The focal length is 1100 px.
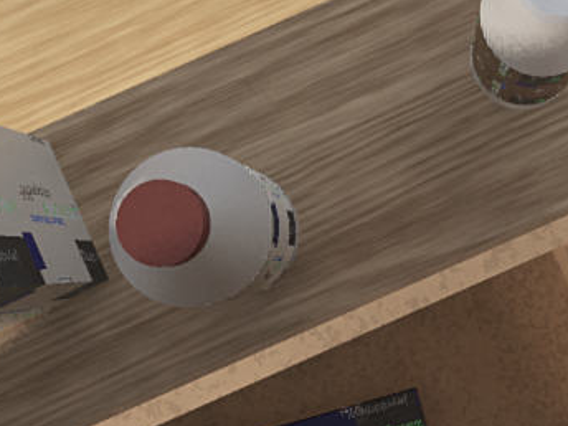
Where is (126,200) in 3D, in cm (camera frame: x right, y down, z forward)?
(-5.3, -0.4, 38.5)

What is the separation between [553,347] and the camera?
0.506 metres

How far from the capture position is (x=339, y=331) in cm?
30.2

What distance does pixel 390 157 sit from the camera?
522mm

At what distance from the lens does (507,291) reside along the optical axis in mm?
510

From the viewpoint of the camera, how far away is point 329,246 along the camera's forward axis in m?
0.524

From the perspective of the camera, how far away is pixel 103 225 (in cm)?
53.9

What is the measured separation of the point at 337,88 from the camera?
0.527m

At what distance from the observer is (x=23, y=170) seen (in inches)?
19.19

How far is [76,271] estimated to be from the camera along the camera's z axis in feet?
1.623
